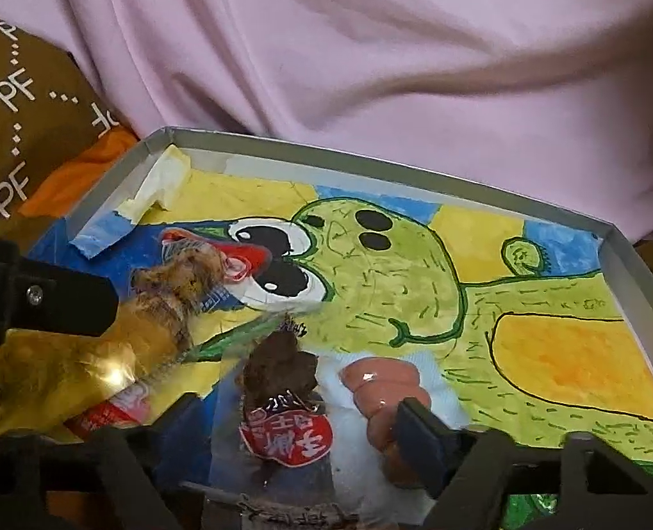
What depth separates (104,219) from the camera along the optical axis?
0.243 metres

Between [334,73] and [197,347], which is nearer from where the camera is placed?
[197,347]

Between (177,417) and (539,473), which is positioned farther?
(177,417)

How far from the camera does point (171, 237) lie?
26.4 centimetres

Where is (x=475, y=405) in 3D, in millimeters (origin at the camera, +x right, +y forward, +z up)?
(68, 204, -63)

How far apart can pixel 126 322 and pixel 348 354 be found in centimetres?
9.8

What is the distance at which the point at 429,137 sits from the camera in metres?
0.338

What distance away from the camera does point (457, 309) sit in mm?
261

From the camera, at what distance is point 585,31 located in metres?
0.301

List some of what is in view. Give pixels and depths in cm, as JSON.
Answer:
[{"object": "golden packet", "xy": [70, 363], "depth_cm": 14.0}, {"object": "red label", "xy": [286, 420], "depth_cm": 15.0}, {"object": "pink sausage packet", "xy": [377, 385], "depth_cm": 18.2}, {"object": "shallow grey tray", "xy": [641, 287], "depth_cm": 27.7}]

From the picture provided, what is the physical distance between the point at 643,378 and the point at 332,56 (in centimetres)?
29.4

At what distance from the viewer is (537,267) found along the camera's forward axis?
12.15 inches

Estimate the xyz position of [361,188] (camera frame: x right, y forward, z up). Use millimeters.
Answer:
(25, 336, 54)

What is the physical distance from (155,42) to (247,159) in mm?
116

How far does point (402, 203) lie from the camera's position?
333 mm

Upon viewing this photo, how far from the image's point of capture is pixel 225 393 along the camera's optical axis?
182 millimetres

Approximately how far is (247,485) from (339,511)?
0.088 feet

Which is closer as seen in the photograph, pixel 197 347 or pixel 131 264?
pixel 197 347
